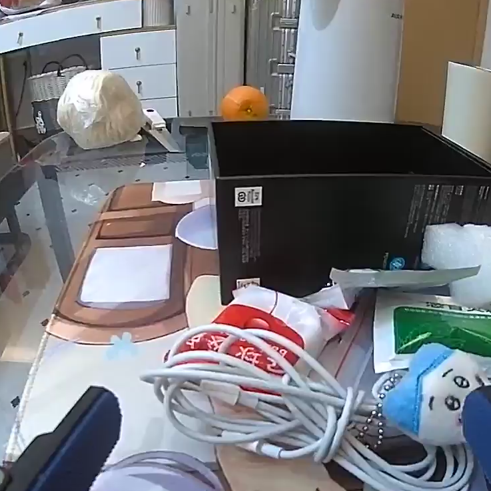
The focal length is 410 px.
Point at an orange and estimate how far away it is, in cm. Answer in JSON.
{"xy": [243, 102], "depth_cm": 49.6}
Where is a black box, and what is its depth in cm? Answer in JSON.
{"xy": [350, 206], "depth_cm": 20.8}
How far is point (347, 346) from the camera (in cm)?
19.6
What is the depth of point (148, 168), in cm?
40.6
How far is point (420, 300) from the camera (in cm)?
19.5
